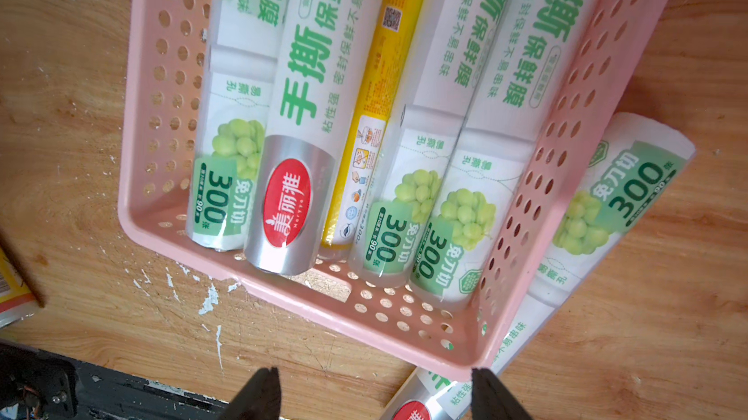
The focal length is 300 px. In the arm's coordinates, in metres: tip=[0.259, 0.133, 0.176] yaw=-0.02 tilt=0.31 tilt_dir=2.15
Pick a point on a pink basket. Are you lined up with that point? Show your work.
Pink basket: pixel (285, 294)
Going straight down, the gripper lands at: (414, 255)
Gap right in the picture: about -0.077 m
Gap up in the picture: about -0.015 m
Picture right, in the arm's axes = (cos(yaw), sin(yaw)) = (cos(-0.02), sin(-0.02)) = (1.000, -0.020)
Picture up, in the arm's axes = (-sin(yaw), cos(yaw)) = (0.020, 1.000)
Move = gap right * picture right + gap up * picture up = -0.077 * (1.000, -0.020) + (-0.015) * (0.020, 1.000) = (-0.077, -0.013) m
Target = tip + move = (0.259, 0.133) + (-0.077, -0.013) = (0.182, 0.120) m
Distance to move = sqrt((-0.077)^2 + (-0.013)^2) = 0.078 m
Lined up (within 0.02 m)? 0.078 >= 0.02, so no
